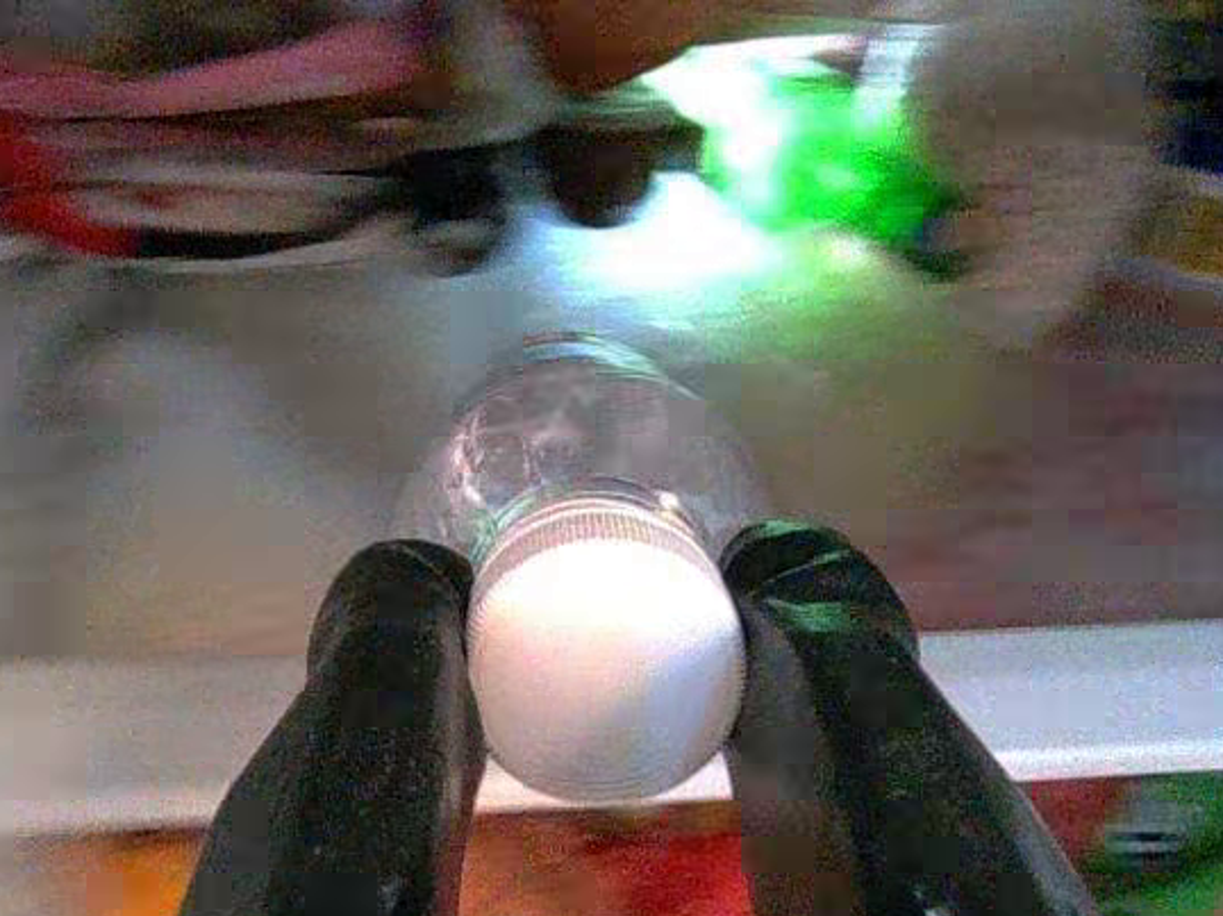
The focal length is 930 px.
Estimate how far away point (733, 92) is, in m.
0.39
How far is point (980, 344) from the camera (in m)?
0.33
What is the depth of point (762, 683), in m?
0.08
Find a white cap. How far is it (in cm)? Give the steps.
Pixel: (605, 646)
Edge pixels: (606, 498), (606, 801)
Span in pixels = 801 - 498 = 303 px
Real span ≈ 2.9 cm
Distance = focal length × real span / span in pixels = 930 × 2.9 / 303 = 8.9 cm
